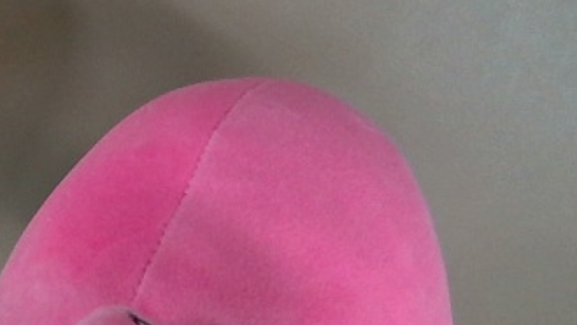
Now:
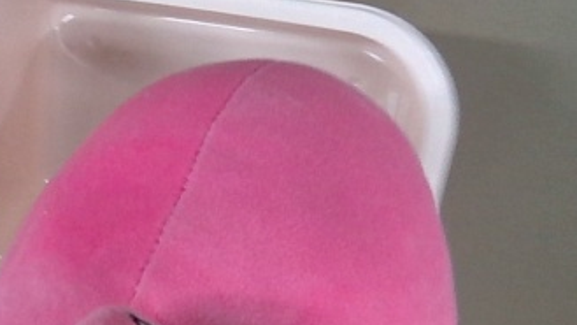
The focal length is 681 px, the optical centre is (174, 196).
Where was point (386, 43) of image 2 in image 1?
out of view
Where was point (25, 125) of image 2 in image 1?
out of view
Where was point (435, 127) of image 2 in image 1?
out of view
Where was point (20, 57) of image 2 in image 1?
out of view
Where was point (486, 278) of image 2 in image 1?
out of view
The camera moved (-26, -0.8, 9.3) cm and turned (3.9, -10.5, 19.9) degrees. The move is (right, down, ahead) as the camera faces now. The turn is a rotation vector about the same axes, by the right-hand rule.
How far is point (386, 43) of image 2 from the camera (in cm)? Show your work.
In image 1: out of view, so can't triangulate
Depth by eye ≈ 32.6 cm
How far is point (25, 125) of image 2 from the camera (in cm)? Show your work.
In image 1: out of view, so can't triangulate
Depth by eye ≈ 54.5 cm
